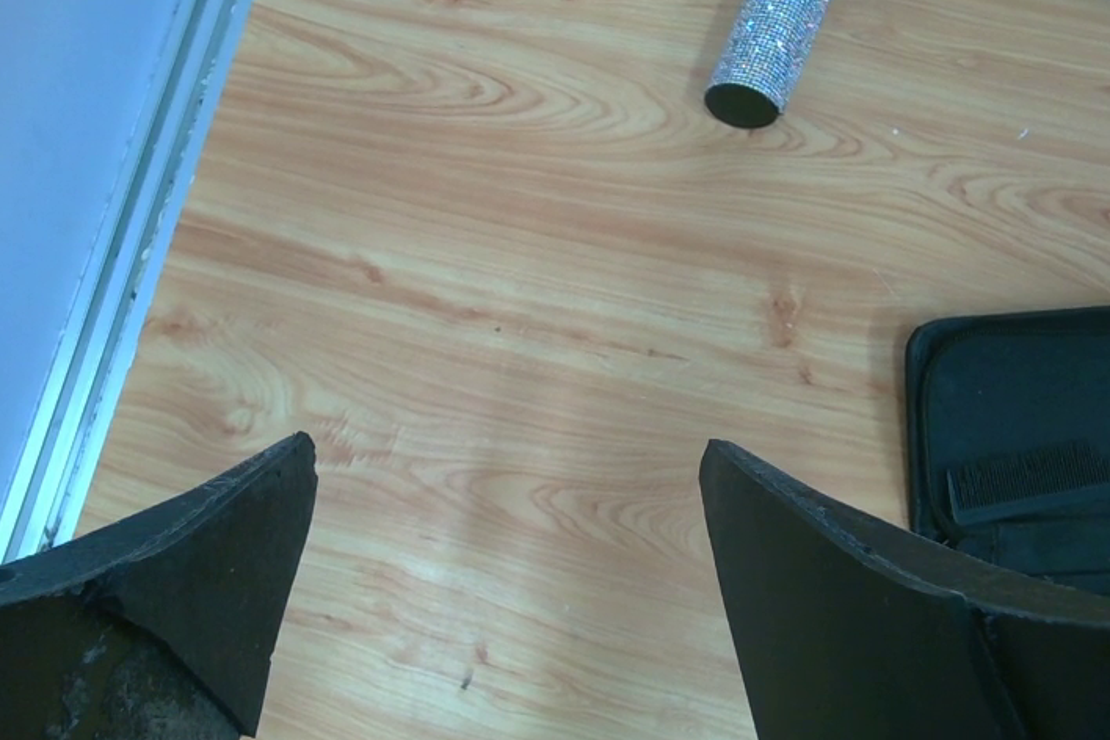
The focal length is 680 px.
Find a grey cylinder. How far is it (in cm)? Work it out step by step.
Location: (762, 79)
Endpoints: (730, 37), (802, 68)
Apparent size = sqrt((802 - 730)^2 + (68 - 37)^2) = 78 px
Real size: about 3.8 cm
Distance = focal length * real size / apparent size = 680 * 3.8 / 78 = 33.1 cm
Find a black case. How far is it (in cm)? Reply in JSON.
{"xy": [1035, 384], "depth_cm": 30.7}
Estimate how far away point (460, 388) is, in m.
0.34
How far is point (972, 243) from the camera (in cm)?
34.0
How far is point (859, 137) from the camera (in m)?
0.35
